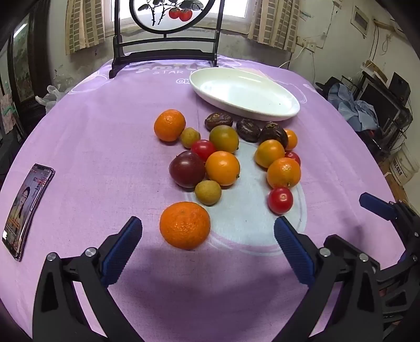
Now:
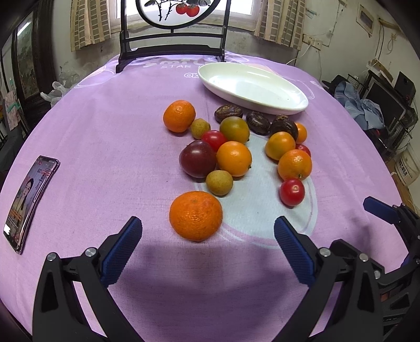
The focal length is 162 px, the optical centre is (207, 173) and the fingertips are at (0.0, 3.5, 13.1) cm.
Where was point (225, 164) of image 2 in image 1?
[214, 174]
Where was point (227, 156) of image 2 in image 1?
[216, 166]
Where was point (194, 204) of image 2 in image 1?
[183, 216]
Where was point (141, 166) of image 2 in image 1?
[133, 175]
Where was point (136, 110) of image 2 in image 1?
[129, 119]
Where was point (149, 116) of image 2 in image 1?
[140, 124]
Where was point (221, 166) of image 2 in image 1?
[209, 176]
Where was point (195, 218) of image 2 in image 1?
[184, 228]
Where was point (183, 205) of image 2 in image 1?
[172, 216]
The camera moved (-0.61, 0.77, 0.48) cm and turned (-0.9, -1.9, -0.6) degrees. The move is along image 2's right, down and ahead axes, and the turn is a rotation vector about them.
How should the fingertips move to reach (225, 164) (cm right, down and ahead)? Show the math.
In image 1: (214, 174)
Lens distortion: small
Without the rotation = (214, 174) rotated by (0.9, 1.9, 0.6) degrees = (219, 172)
Parallax in y = 172 - 164 = 8 px, too small to triangulate
Depth by eye: about 16.4 cm
Right of the camera = (x - centre x) * depth / focal length = (225 - 207) * 16.4 / 162 = 1.8 cm
Down from the camera = (y - centre y) * depth / focal length = (164 - 173) * 16.4 / 162 = -0.9 cm
Offset = (right, down, depth) - fingertips = (1.8, -0.9, 16.4) - (0.0, 3.5, 13.1) = (1.8, -4.4, 3.3) cm
Between the fingers? no
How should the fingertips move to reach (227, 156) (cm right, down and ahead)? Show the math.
In image 1: (216, 166)
Lens distortion: small
Without the rotation = (216, 166) rotated by (0.9, 1.9, 0.6) degrees = (221, 164)
Parallax in y = 164 - 156 = 8 px, too small to triangulate
Depth by eye: about 16.3 cm
Right of the camera = (x - centre x) * depth / focal length = (227 - 207) * 16.3 / 162 = 2.0 cm
Down from the camera = (y - centre y) * depth / focal length = (156 - 173) * 16.3 / 162 = -1.7 cm
Offset = (right, down, depth) - fingertips = (2.0, -1.7, 16.3) - (0.0, 3.5, 13.1) = (2.0, -5.2, 3.2) cm
Between the fingers? no
